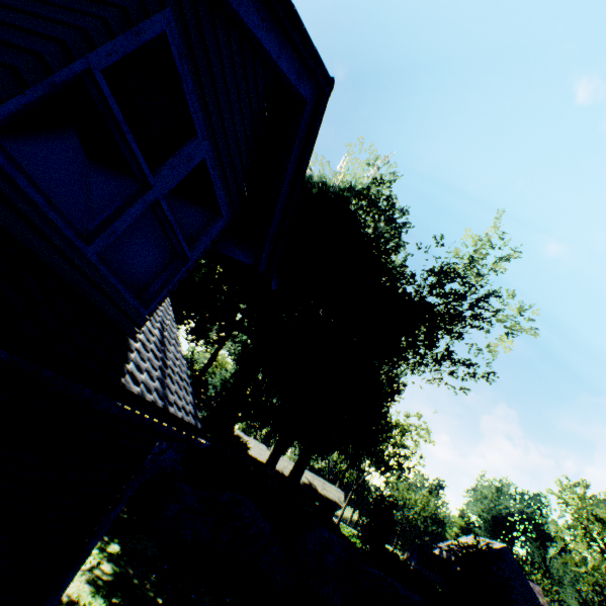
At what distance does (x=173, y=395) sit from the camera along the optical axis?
151 inches

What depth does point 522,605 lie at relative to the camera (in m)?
43.0

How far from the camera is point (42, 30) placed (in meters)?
1.82

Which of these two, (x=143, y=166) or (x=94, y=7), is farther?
(x=143, y=166)

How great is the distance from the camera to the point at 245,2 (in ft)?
6.83

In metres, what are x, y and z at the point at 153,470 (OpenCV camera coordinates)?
(-1.76, 1.98, 3.81)

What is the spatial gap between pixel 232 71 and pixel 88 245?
198cm

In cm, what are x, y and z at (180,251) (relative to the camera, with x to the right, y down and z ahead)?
(-126, -53, 338)

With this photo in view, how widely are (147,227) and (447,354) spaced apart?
24.6 m

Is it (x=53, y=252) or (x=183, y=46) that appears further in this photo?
(x=183, y=46)

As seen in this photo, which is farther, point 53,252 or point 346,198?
point 346,198

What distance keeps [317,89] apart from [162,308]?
358cm

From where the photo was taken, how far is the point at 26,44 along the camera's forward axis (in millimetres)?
1746

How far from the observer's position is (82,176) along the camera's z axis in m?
6.29

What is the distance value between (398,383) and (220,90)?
39734 mm

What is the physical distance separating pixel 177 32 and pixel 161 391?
3.13 meters

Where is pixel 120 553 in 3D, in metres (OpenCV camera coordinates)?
(-4.71, 6.53, 8.38)

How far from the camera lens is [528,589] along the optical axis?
4387 centimetres

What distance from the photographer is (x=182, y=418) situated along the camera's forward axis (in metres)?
3.85

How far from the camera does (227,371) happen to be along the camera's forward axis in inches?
1792

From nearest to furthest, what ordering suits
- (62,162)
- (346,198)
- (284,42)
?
(284,42) → (62,162) → (346,198)

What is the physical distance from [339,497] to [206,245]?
54.4 metres

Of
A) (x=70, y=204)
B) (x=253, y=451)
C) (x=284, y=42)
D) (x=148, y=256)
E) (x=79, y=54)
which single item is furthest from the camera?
(x=253, y=451)
